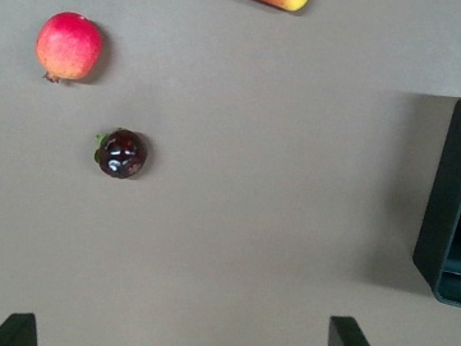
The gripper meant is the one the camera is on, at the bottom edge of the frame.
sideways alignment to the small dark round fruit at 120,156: left: 101 millimetres
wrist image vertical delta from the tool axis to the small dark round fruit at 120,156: up: 23 millimetres
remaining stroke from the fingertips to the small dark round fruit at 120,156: 432 millimetres
